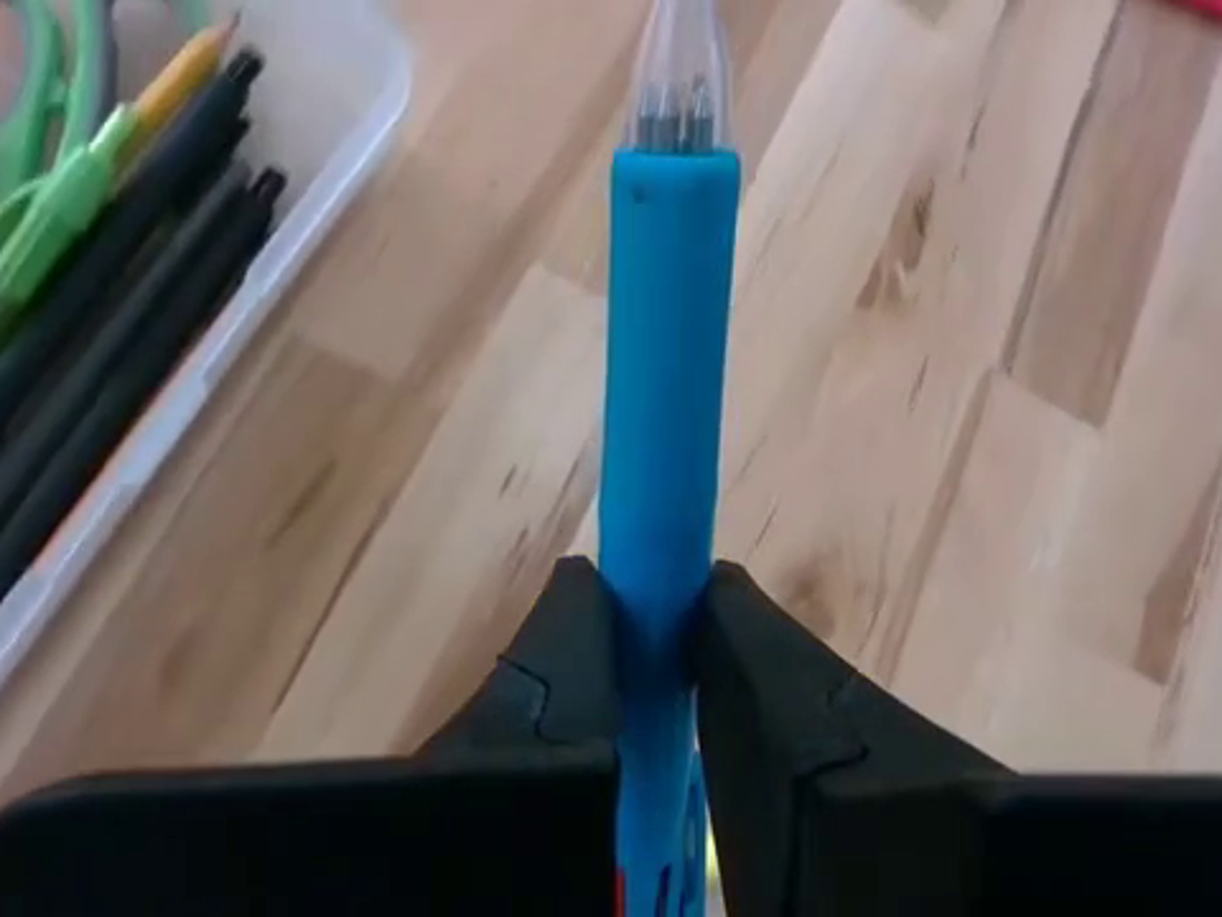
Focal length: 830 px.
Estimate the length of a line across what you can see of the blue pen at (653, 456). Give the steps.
Actual size: about 1.2 cm
Opposite edges: (605, 455), (717, 459)
Size in the image = sqrt((717 - 605)^2 + (459 - 455)^2) = 112 px
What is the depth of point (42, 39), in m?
0.19
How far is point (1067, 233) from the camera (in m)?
0.27
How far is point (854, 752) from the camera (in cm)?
6.1
